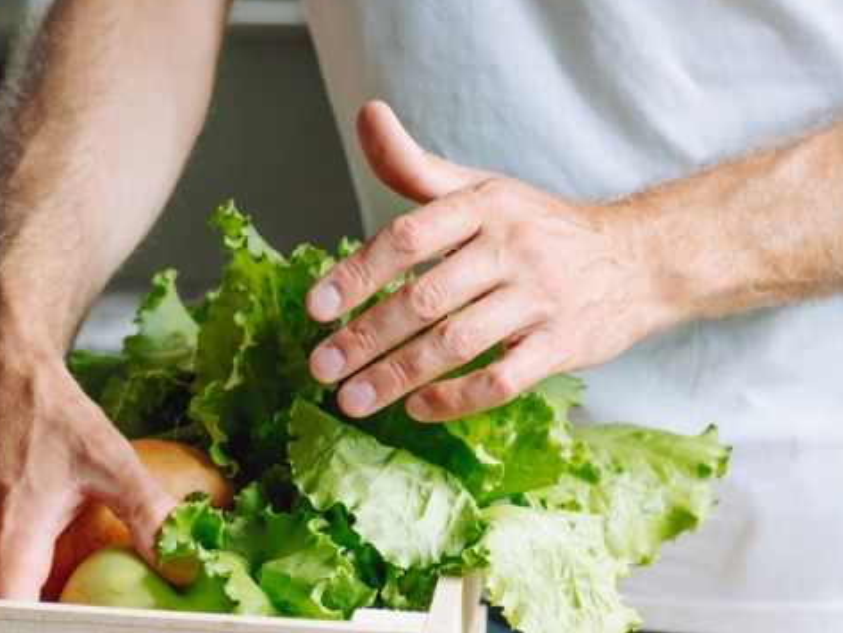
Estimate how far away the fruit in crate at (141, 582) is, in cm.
92.1
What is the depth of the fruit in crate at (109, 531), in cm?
97.2
